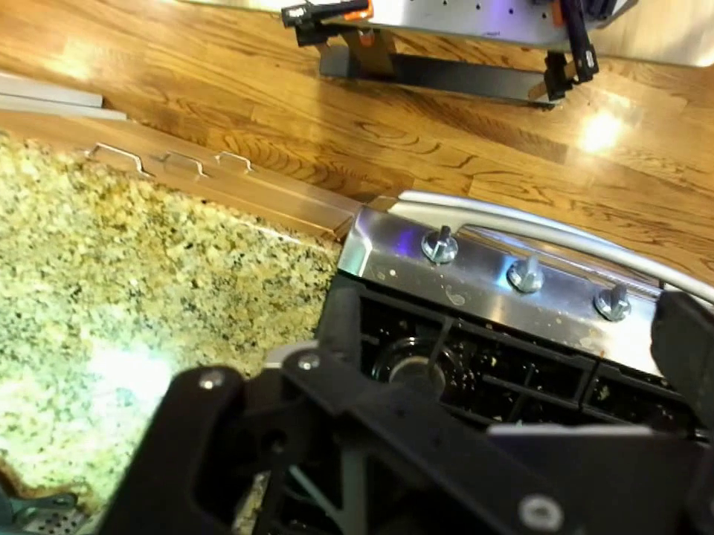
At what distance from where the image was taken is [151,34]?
68.84 inches

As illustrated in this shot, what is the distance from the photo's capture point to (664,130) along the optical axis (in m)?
1.60

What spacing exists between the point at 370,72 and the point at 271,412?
5.104ft

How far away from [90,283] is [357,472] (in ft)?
2.65

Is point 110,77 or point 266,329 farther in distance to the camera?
point 110,77

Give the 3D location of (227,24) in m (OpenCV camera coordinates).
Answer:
(-0.391, -0.743, 1.711)

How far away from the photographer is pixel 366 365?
79.3 cm

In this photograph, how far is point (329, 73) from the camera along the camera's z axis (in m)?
1.64

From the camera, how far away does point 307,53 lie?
5.576 feet

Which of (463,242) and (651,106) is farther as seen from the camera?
(651,106)

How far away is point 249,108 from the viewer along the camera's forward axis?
1.76 metres

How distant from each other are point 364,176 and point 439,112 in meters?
0.31

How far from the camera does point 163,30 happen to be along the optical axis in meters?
1.74

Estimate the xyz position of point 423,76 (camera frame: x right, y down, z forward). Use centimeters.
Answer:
(18.5, -52.6, 149.4)

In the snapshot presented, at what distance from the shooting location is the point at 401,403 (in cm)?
9.4

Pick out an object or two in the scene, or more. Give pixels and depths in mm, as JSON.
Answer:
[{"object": "granite counter", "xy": [114, 245], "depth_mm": 798}]

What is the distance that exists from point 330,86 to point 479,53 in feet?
1.53

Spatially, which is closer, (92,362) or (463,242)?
(463,242)
